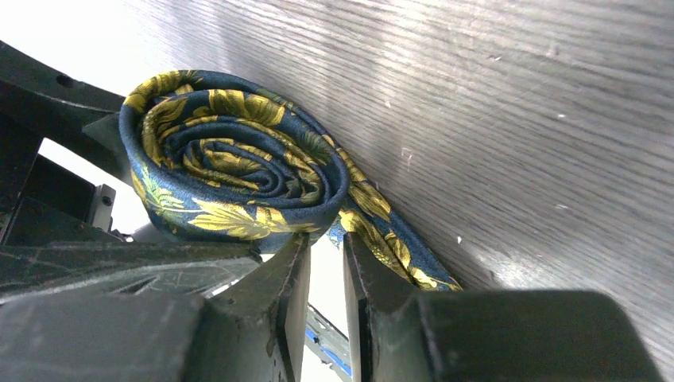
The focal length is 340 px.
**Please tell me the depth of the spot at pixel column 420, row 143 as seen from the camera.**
The spot at pixel column 420, row 143 is at a depth of 10.2 cm.

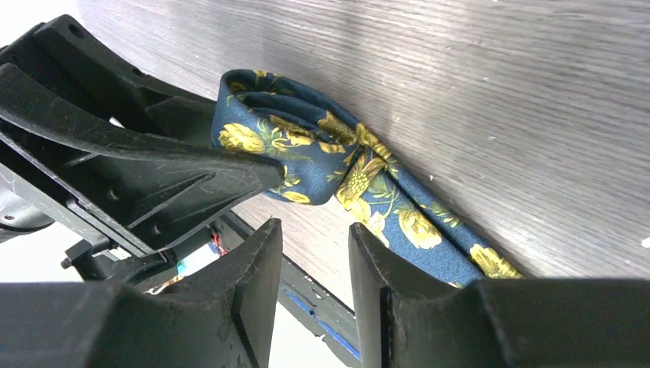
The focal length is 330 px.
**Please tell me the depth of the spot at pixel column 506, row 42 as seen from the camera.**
The spot at pixel column 506, row 42 is at a depth of 11.1 cm.

